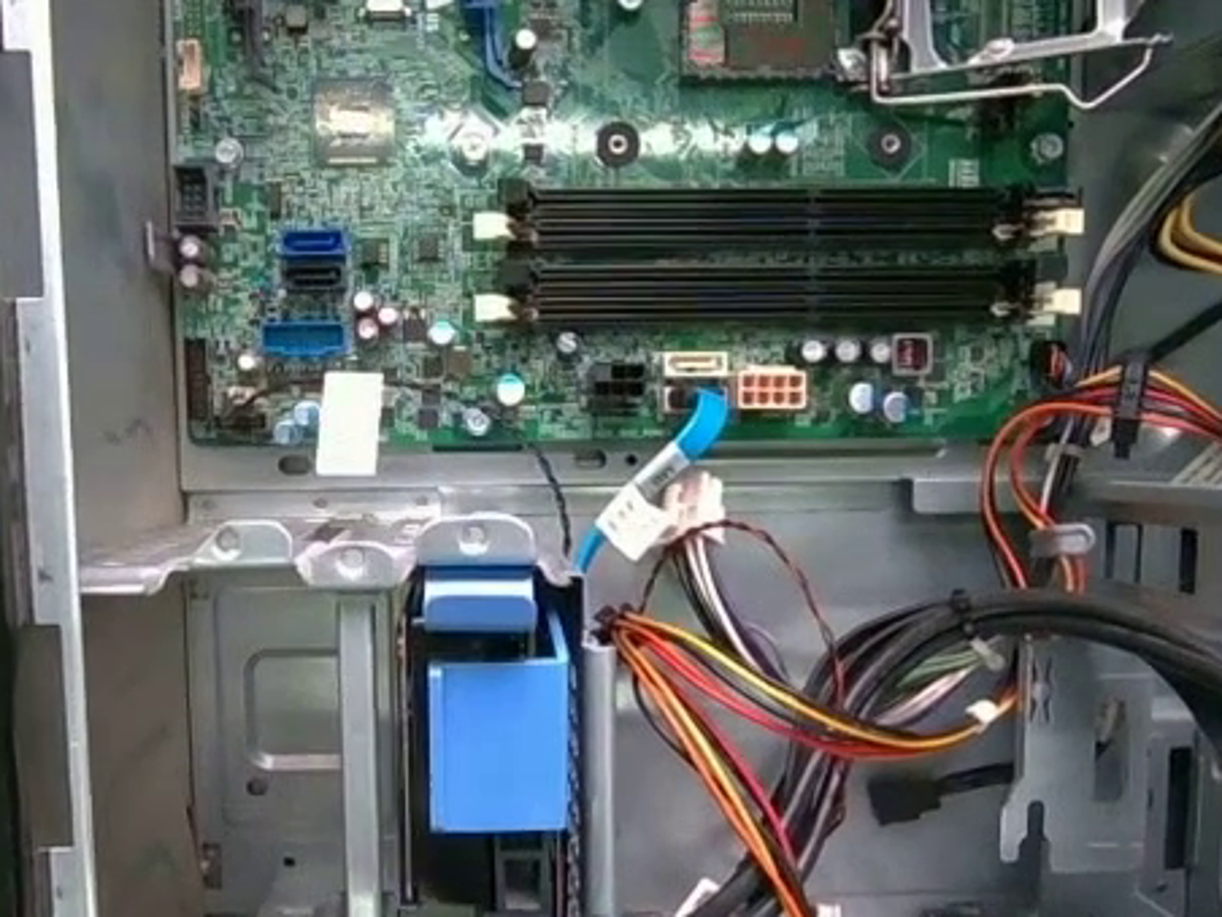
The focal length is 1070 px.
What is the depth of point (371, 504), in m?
0.309
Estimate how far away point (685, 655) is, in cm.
25.6
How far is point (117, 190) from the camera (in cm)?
25.2
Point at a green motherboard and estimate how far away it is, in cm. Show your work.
Location: (525, 150)
Opposite edges: (177, 166), (1063, 166)
Apparent span = 1063 - 177 = 886 px
Actual span ≈ 24.2 cm
Depth = focal length * actual span / apparent span = 1070 * 24.2 / 886 = 29.2 cm
